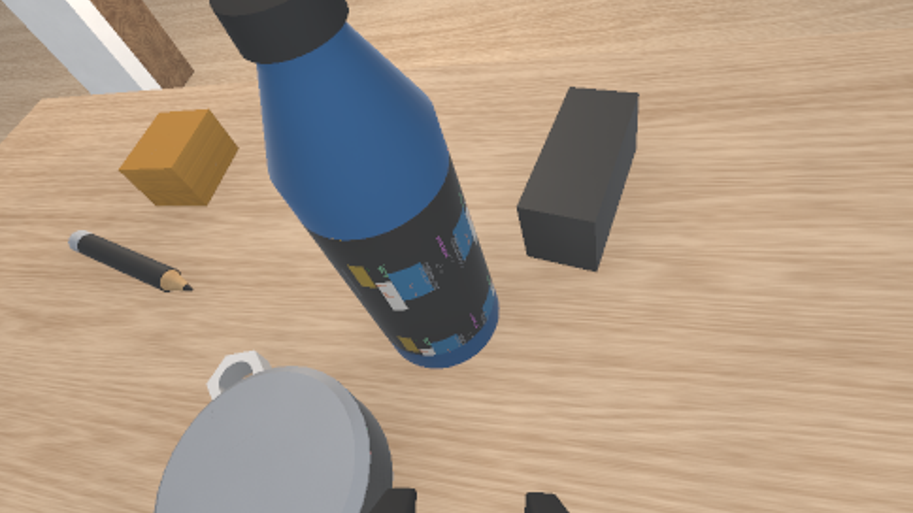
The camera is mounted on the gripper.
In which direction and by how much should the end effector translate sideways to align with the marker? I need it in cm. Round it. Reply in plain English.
Lining my fingers up with the marker takes a sideways move of 20 centimeters left.
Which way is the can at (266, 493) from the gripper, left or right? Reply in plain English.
Relative to the end effector, the can at (266, 493) falls on the left.
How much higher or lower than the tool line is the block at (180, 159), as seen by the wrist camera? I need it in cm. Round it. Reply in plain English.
In the wrist camera image, the vertical offset of the block at (180, 159) from the gripper's pointing line is 7 centimeters up.
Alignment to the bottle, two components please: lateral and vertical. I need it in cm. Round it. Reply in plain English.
The alignment correction needed for the bottle in the gripper's frame is 3 centimeters left and 7 centimeters up.
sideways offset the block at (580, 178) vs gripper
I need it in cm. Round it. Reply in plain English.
The horizontal offset in the image from the tool tip to the block at (580, 178) is 5 centimeters right.
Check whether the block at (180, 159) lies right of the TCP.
Nope.
